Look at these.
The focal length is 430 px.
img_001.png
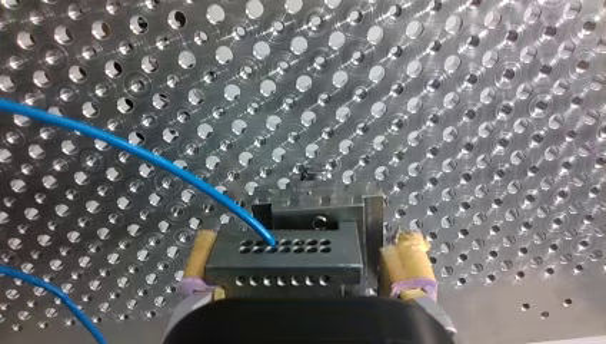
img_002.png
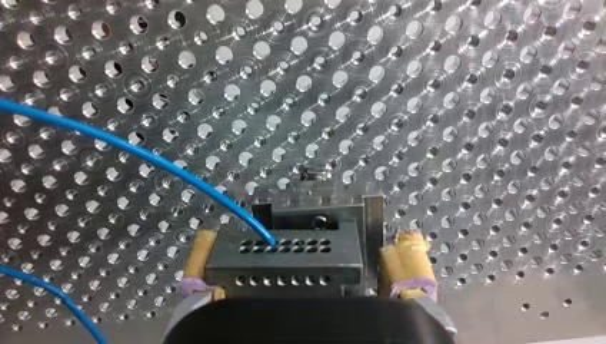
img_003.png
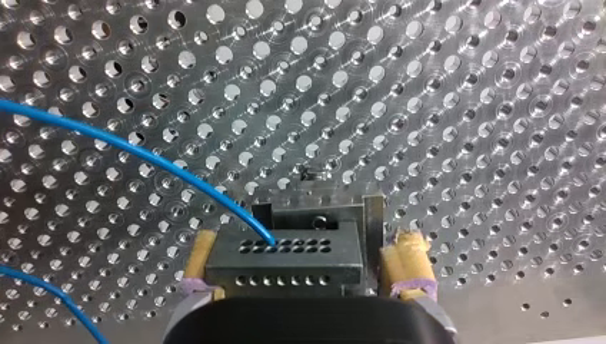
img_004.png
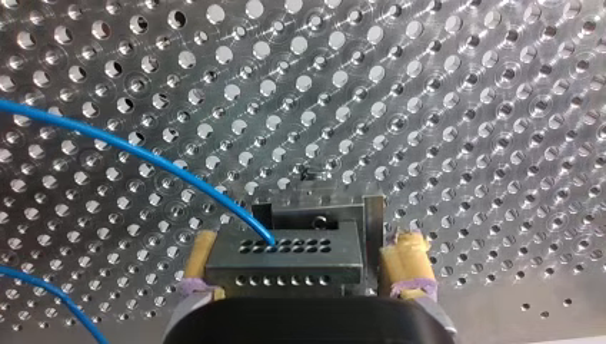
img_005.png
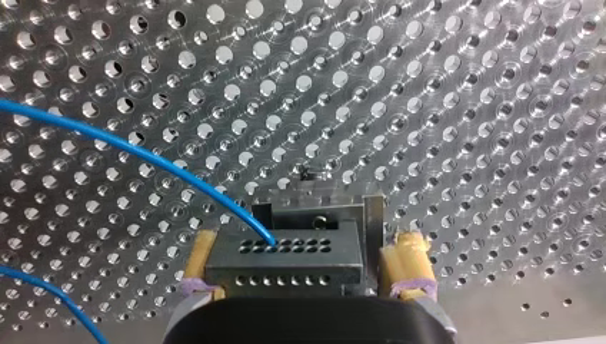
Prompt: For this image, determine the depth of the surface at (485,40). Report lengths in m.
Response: 0.241 m

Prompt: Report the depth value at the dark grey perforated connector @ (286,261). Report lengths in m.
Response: 0.123 m

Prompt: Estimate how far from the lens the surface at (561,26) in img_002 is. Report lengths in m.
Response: 0.238 m

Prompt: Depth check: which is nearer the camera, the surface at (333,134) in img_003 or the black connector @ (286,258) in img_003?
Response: the black connector @ (286,258) in img_003

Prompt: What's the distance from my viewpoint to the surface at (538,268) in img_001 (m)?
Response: 0.314 m

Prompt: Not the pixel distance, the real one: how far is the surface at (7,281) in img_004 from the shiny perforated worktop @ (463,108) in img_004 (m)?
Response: 0.330 m

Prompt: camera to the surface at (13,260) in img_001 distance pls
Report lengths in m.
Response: 0.299 m

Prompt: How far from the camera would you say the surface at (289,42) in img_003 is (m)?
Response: 0.240 m

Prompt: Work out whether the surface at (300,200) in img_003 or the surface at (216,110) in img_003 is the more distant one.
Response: the surface at (216,110) in img_003

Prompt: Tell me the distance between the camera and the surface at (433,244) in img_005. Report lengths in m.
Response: 0.305 m

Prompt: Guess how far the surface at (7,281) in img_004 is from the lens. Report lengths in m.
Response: 0.305 m

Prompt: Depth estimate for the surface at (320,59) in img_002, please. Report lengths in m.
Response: 0.244 m

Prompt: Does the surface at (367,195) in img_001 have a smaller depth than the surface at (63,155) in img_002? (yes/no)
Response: yes

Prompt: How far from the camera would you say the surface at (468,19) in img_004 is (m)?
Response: 0.236 m

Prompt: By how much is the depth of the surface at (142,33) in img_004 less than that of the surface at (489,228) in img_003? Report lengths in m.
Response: 0.063 m

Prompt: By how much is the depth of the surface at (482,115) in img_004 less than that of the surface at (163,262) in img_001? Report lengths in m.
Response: 0.044 m

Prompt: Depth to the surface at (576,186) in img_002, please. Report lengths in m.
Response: 0.284 m

